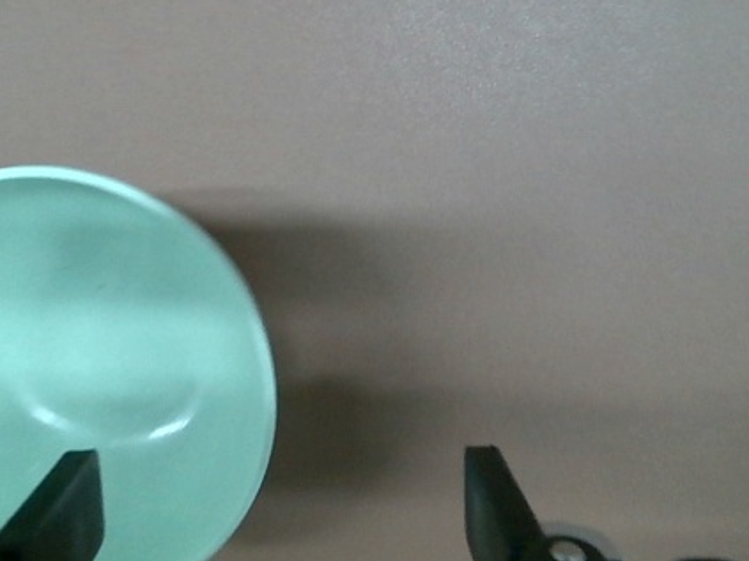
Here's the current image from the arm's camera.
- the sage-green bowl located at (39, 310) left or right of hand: Left
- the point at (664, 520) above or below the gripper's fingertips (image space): Below
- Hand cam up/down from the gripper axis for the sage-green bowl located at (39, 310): Up
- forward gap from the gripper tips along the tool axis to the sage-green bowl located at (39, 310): 0.090 m
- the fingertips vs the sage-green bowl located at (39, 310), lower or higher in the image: Lower
